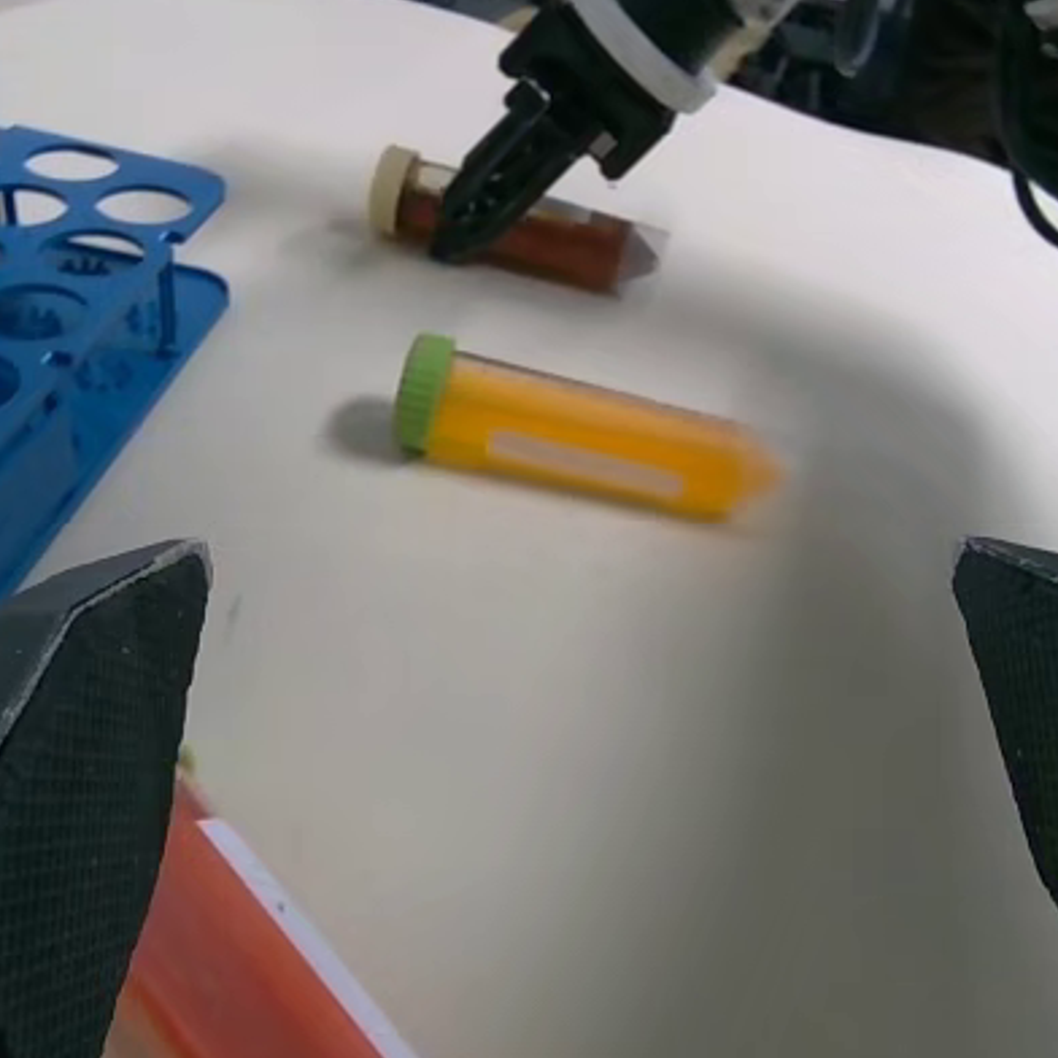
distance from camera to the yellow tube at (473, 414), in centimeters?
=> 29.7 cm.
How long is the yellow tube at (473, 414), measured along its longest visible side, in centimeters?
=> 10.6 cm.
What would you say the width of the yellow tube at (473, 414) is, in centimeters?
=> 3.0 cm.
